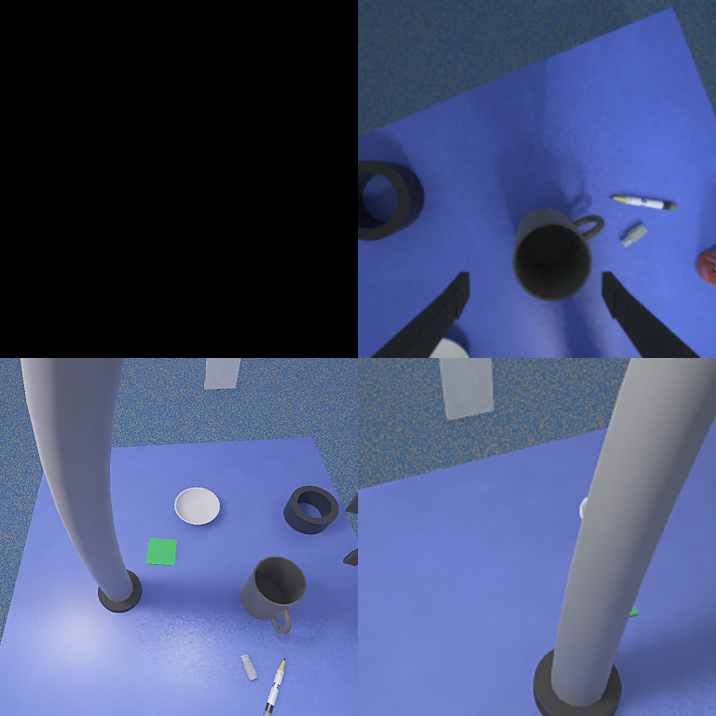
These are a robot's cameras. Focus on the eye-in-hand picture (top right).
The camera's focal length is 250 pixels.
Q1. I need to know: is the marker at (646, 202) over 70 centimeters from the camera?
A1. No.

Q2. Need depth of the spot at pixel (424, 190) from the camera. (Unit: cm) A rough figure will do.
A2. Close to 39 centimeters.

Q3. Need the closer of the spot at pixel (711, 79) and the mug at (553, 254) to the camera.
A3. The mug at (553, 254).

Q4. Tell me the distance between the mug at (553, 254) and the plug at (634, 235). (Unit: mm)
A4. My estimate is 128 millimeters.

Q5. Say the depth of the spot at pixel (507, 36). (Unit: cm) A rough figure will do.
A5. Estimated at 126 centimeters.

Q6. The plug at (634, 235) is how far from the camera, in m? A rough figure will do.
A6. I'd estimate 0.39 meters.

